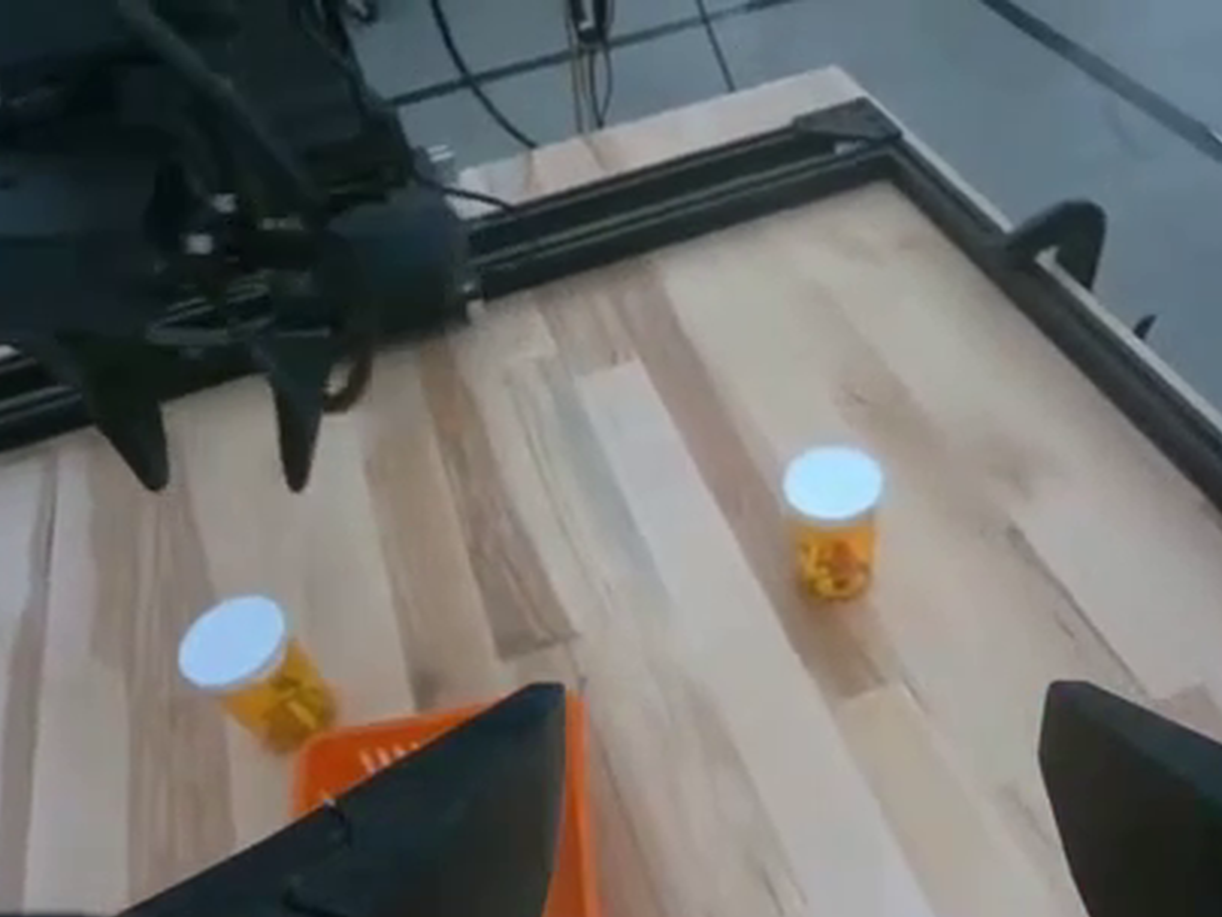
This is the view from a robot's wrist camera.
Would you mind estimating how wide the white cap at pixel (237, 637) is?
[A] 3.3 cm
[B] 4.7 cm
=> [B] 4.7 cm
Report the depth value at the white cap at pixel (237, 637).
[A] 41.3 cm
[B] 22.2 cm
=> [A] 41.3 cm
